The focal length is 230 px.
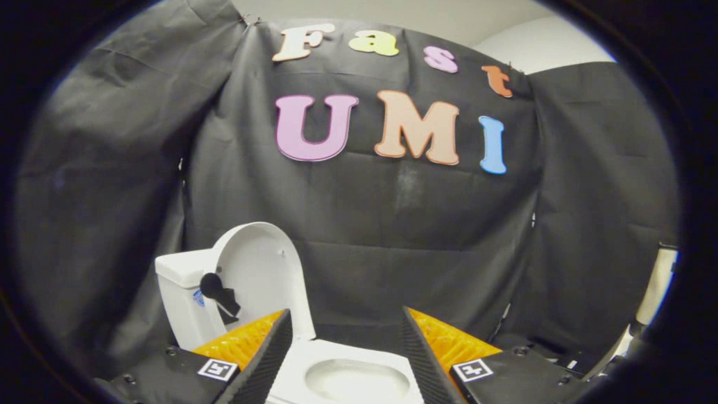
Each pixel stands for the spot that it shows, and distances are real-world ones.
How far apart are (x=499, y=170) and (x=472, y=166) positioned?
0.509ft

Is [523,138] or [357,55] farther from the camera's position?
[523,138]

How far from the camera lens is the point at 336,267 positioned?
76.1 centimetres

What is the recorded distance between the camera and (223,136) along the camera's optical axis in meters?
0.72

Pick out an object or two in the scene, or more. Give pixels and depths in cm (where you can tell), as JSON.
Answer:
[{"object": "toilet", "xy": [334, 389]}, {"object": "lid", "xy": [261, 278]}, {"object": "tank", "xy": [181, 292], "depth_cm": 27.1}]

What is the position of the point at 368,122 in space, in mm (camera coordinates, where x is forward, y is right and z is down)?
(762, 33, -324)

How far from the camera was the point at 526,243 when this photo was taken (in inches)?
35.23

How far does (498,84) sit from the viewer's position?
0.88m

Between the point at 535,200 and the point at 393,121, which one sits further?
the point at 535,200

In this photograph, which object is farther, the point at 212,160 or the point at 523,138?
the point at 523,138

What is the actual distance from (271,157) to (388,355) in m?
0.79

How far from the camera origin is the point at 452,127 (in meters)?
0.80

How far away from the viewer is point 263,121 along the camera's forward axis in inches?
29.57

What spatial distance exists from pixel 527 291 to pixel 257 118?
1.56 meters

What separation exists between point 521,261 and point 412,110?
0.94 meters

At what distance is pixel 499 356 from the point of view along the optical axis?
6.0 centimetres

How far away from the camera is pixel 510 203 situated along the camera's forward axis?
870 millimetres

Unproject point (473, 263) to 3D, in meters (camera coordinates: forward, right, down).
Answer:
(0.848, 0.491, 0.287)
